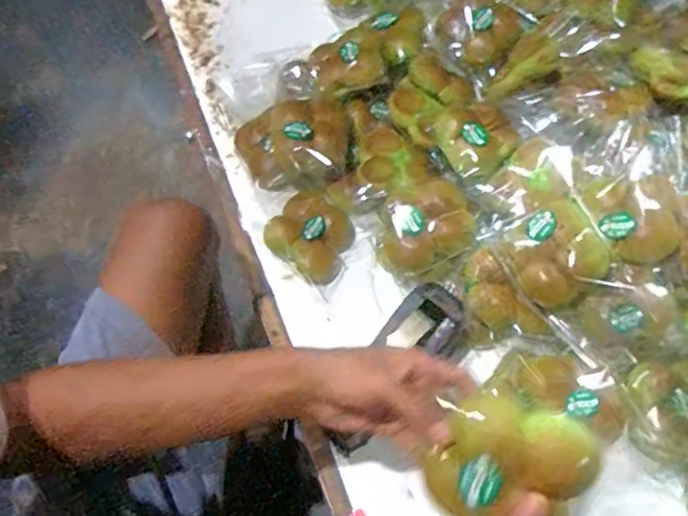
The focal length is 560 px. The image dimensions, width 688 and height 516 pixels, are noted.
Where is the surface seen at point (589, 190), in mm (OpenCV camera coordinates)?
(303, -84, 693)

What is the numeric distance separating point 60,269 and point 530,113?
86.7cm

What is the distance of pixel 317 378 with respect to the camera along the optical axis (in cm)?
43.9

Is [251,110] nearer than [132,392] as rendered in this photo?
No

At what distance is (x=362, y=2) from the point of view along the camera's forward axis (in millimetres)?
948

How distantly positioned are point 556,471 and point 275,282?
478 millimetres

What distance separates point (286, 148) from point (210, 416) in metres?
0.438

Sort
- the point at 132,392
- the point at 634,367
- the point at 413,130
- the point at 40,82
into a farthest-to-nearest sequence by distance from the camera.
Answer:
1. the point at 40,82
2. the point at 413,130
3. the point at 634,367
4. the point at 132,392

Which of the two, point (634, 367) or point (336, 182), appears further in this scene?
point (336, 182)

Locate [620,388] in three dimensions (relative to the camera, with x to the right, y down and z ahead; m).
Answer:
(0.333, 0.157, 0.674)

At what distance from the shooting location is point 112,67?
121.0 centimetres

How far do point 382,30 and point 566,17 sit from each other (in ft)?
0.928

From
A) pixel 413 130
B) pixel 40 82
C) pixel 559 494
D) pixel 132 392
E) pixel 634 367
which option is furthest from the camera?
pixel 40 82

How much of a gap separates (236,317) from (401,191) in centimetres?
28.0

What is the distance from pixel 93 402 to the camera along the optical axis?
43.2 centimetres

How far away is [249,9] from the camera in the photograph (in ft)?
3.203

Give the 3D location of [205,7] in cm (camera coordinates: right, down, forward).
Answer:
(-24.4, -44.3, 99.9)

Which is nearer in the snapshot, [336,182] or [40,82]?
[336,182]

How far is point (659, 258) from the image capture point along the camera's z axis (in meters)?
0.646

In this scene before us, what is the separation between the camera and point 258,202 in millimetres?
827

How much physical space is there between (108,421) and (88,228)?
0.730m

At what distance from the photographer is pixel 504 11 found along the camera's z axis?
905mm

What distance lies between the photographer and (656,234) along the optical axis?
0.654 metres
